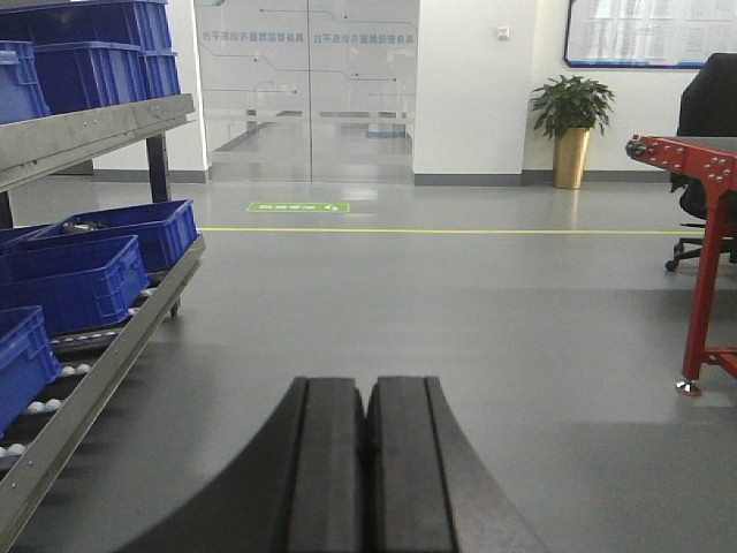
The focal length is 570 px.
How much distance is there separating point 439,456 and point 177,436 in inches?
65.61

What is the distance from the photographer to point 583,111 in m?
4.660

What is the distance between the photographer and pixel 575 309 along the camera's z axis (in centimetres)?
243.5

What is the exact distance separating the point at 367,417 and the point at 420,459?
0.060 feet

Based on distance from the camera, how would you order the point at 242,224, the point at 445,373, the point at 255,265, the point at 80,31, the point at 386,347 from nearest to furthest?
the point at 80,31 < the point at 445,373 < the point at 386,347 < the point at 255,265 < the point at 242,224

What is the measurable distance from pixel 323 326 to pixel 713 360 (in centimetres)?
134.6

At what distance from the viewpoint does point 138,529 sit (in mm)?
1256

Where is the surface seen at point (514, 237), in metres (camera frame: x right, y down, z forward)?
(0.965, -0.074, 3.455)

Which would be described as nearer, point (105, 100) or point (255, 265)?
point (105, 100)

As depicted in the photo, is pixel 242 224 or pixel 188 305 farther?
pixel 242 224

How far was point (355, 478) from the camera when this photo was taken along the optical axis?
3.43 inches

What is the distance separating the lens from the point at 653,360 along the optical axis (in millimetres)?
2026

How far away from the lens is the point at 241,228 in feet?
11.942

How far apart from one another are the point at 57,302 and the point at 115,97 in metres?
0.544

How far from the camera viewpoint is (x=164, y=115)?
176.5 cm

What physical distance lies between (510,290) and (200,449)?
1.625 metres

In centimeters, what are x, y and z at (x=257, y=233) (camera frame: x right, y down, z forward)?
(-62.3, -10.5, 352.2)

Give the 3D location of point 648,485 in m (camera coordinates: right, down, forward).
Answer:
(0.733, 0.592, 1.419)

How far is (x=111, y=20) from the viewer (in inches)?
65.86

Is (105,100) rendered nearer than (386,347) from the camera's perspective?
Yes

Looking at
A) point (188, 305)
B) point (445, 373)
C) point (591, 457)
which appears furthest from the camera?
point (188, 305)

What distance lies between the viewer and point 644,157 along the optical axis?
205.9cm

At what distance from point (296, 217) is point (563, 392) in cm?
243.9
